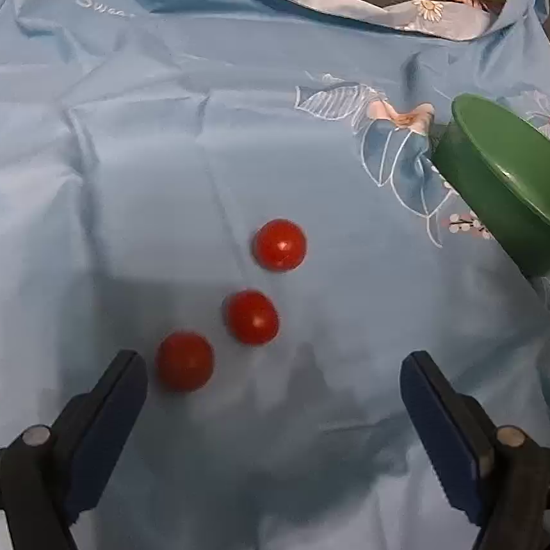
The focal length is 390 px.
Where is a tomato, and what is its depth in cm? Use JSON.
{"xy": [250, 315], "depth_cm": 19.7}
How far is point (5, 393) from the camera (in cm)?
14.5
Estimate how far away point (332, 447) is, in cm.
18.0
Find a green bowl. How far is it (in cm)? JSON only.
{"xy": [513, 203], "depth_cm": 26.4}
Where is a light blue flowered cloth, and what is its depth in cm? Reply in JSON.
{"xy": [29, 194], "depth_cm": 19.0}
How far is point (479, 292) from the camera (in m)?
0.263
